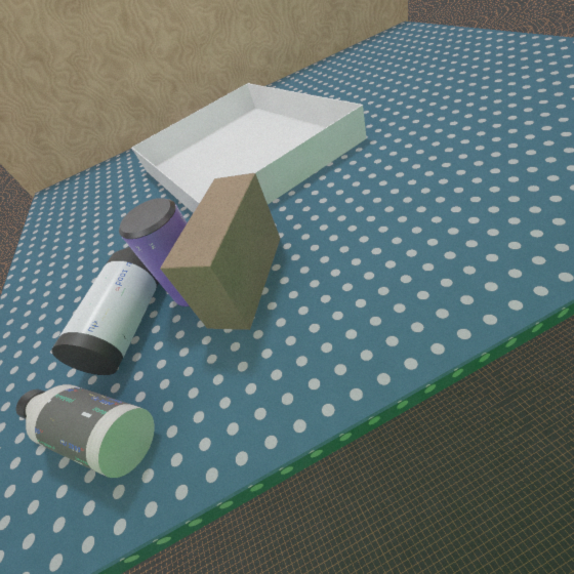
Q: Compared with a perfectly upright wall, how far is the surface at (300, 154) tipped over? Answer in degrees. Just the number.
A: 0
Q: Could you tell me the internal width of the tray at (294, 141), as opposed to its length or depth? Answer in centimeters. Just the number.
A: 30.4
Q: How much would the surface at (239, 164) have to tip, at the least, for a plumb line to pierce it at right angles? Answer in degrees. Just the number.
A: 0
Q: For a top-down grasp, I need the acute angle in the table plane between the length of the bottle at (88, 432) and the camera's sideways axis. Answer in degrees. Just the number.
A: 20
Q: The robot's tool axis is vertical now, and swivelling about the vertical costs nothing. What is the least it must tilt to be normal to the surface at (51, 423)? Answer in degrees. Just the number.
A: 22
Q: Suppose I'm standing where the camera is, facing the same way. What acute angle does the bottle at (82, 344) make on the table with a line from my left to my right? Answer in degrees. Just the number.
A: 83
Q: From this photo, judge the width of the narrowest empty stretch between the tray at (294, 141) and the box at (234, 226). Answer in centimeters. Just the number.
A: 4.5
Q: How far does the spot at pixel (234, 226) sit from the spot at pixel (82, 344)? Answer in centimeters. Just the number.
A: 19.6
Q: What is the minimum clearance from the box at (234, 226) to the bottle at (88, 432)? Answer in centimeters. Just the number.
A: 10.8
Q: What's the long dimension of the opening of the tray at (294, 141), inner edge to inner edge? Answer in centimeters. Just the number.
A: 37.3
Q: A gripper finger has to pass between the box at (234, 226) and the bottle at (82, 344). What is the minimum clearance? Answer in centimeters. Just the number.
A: 8.2
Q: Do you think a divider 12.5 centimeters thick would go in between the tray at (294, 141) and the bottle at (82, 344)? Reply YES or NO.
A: NO
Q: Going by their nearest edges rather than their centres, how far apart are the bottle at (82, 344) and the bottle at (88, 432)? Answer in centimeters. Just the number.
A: 2.8
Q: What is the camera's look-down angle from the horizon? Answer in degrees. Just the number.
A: 45
